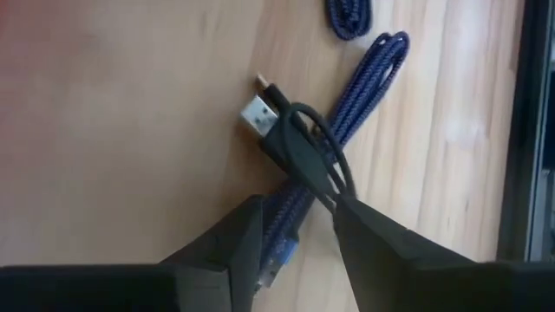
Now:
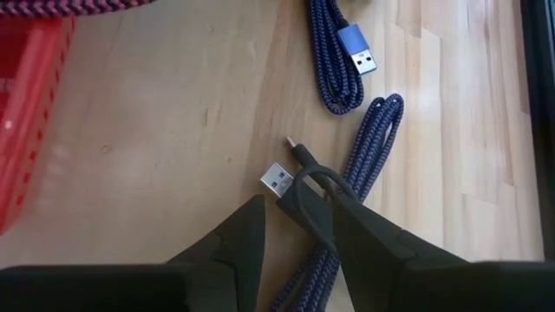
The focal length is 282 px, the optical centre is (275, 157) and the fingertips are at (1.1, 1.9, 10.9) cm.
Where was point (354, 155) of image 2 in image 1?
[347, 93]
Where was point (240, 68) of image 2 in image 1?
out of view
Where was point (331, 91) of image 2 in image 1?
[340, 13]
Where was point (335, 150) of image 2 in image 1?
[334, 80]
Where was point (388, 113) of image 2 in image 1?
[391, 51]
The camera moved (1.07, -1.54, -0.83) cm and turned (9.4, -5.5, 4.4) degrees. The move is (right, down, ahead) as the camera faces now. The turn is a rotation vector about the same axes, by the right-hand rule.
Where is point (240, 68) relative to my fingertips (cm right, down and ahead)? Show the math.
Same point in image 1: out of view, so can't triangulate
Estimated depth ≈ 14.4 cm
Right of the camera = (x - centre x) · depth / focal length = (240 - 275) · 14.4 / 282 = -1.8 cm
Down from the camera = (y - centre y) · depth / focal length = (68 - 157) · 14.4 / 282 = -4.5 cm
Offset = (right, down, depth) - fingertips = (-1.8, -4.5, 14.4) - (1.1, 1.9, 10.9) = (-2.9, -6.4, 3.5) cm
Between the fingers? no
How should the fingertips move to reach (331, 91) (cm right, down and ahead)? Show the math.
Same point in image 1: (340, 13)
Lens distortion: small
Without the rotation = (340, 13) rotated by (-9.4, 5.5, -4.4) degrees = (355, 59)
Parallax in y = 59 - 91 = -32 px
Pixels from centre = 59 - 157 = -98 px
Depth = (focal length · move down - pixels from centre · move ahead) / parallax = (282 · (-1.54) - (-98) · (-0.83)) / (-32) = (-434.28 - 81.34) / (-32) = -515.62 / (-32) = 16.1 cm
Right of the camera = (x - centre x) · depth / focal length = (331 - 275) · 16.1 / 282 = 3.2 cm
Down from the camera = (y - centre y) · depth / focal length = (91 - 157) · 16.1 / 282 = -3.8 cm
Offset = (right, down, depth) - fingertips = (3.2, -3.8, 16.1) - (1.1, 1.9, 10.9) = (2.1, -5.7, 5.2) cm
Between the fingers? no
